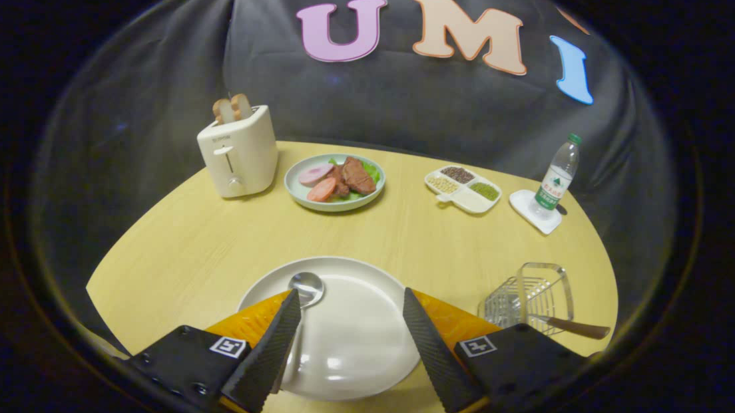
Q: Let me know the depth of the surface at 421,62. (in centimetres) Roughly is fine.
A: Approximately 49 centimetres
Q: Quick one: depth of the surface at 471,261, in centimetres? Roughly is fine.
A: Approximately 30 centimetres
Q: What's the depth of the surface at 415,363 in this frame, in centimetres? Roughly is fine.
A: Approximately 16 centimetres
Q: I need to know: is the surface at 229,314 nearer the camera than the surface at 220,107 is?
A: Yes
